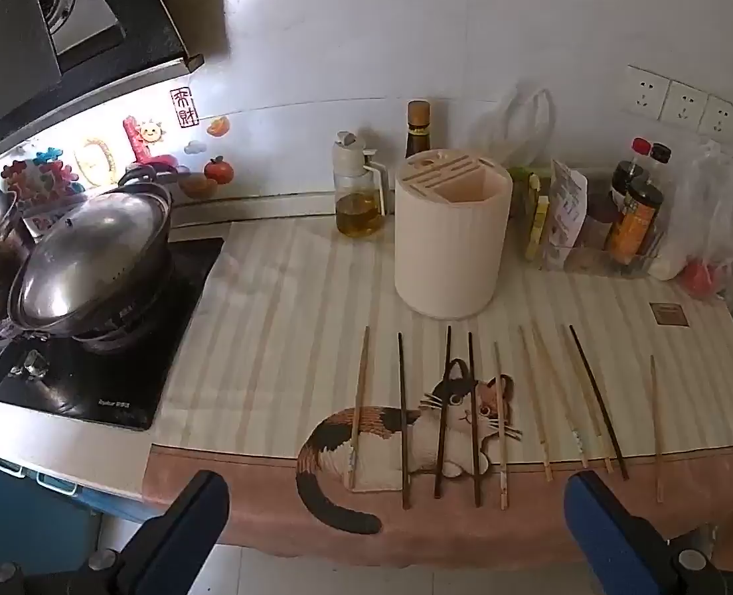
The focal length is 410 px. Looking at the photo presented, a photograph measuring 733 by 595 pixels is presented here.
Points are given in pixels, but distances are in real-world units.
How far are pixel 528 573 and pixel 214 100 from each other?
4.518ft

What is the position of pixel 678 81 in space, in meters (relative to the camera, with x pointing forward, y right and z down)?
(0.451, 0.492, -0.384)

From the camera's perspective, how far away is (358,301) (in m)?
0.606

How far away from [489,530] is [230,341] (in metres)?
0.435

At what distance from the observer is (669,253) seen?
0.540 metres

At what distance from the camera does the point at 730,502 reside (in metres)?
0.337

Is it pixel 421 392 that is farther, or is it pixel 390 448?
pixel 421 392

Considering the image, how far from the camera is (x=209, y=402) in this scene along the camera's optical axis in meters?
0.510

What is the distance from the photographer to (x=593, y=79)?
501 millimetres

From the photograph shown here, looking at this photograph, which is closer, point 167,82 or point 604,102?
point 604,102

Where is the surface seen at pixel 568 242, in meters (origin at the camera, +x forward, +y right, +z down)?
(0.578, 0.312, -0.094)

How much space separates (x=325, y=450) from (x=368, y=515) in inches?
3.78

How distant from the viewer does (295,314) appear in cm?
60.0

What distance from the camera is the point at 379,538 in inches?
15.29

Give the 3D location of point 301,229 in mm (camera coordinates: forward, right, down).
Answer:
(733, -120, -125)

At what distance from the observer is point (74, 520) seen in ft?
3.080

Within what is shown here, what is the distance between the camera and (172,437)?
478 mm

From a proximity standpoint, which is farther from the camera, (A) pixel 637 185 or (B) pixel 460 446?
(A) pixel 637 185

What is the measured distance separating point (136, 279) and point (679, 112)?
89.9 centimetres

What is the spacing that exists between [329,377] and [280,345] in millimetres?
91

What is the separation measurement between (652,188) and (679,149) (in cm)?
15.8
